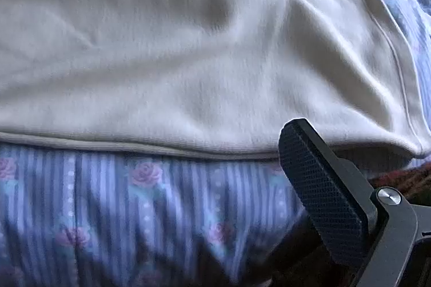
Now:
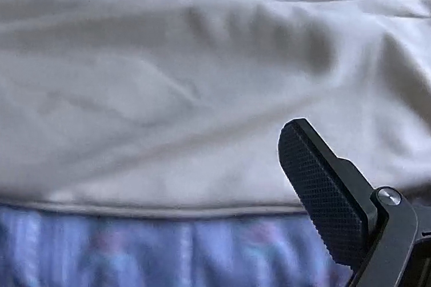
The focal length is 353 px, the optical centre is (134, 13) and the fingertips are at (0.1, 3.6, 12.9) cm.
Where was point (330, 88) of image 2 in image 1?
[226, 44]
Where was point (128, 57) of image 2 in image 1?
[38, 7]
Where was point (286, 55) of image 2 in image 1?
[183, 11]
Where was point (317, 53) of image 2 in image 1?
[215, 11]
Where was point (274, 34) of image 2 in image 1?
out of view
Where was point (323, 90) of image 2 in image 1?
[219, 45]
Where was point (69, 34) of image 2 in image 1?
out of view
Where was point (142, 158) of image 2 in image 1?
[34, 88]
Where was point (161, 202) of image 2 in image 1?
[48, 129]
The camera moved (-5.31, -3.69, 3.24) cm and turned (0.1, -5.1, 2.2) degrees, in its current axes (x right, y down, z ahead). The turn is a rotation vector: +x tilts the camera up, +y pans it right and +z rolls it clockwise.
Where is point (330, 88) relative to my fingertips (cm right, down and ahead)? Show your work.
In image 1: (226, 44)
Lens distortion: too large to triangulate
Depth: about 24.3 cm
Right of the camera: about 15.4 cm
Down from the camera: about 5.9 cm
Offset = (right, down, depth) - fingertips = (15.4, 5.9, 24.3) - (0.1, 3.6, 12.9) = (15.3, 2.3, 11.4) cm
Would the fingertips close on that exact spot? no
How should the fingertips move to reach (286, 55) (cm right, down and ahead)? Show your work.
In image 1: (183, 11)
Lens distortion: too large to triangulate
Depth: about 25.7 cm
Right of the camera: about 11.9 cm
Down from the camera: about 3.3 cm
Offset = (right, down, depth) - fingertips = (11.9, 3.3, 25.7) - (0.1, 3.6, 12.9) = (11.8, -0.3, 12.8) cm
Would the fingertips close on that exact spot? no
